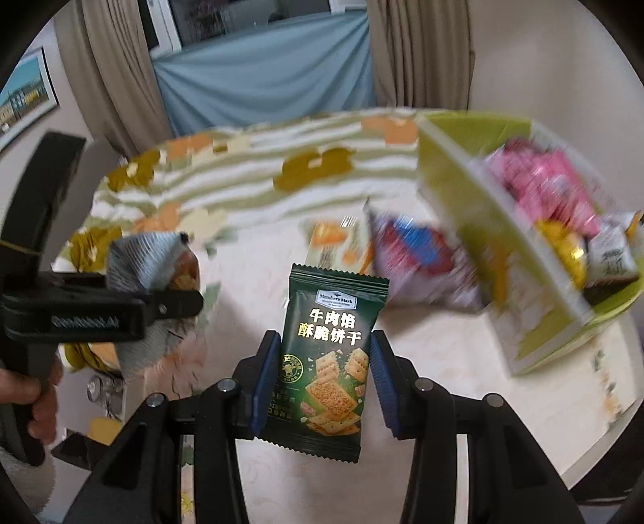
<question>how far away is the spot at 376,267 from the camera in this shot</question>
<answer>0.190 m</answer>
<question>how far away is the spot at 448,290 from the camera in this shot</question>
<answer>0.203 m</answer>
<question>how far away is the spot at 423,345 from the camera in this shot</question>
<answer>0.222 m</answer>
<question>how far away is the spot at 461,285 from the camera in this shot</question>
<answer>0.205 m</answer>
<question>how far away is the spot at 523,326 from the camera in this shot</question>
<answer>0.145 m</answer>
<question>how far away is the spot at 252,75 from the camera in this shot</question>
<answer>1.020 m</answer>
